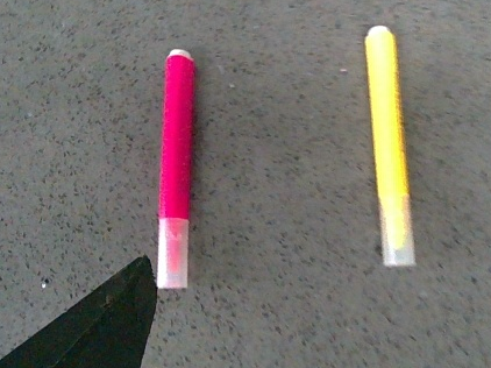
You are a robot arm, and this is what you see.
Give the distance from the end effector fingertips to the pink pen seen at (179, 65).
about 19.1 centimeters

